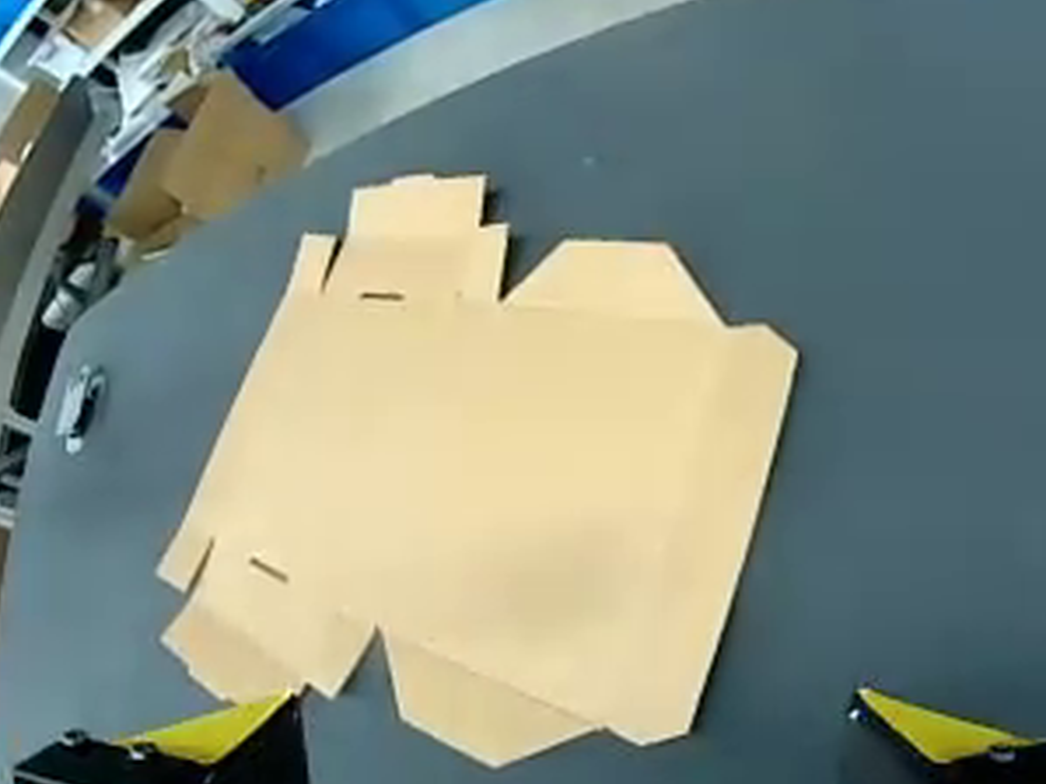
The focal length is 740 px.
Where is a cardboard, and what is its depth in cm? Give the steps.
Position in the image: (516, 484)
Edge pixels: (404, 716), (552, 253)
Size in the image = √((552 − 404)² + (716 − 253)²) = 486 px
Physical size ≈ 26.4 cm
Distance = focal length × physical size ÷ size in the image = 740 × 26.4 ÷ 486 = 40.2 cm
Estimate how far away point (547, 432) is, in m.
0.37
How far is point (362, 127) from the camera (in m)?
1.99
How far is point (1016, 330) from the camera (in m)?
0.28
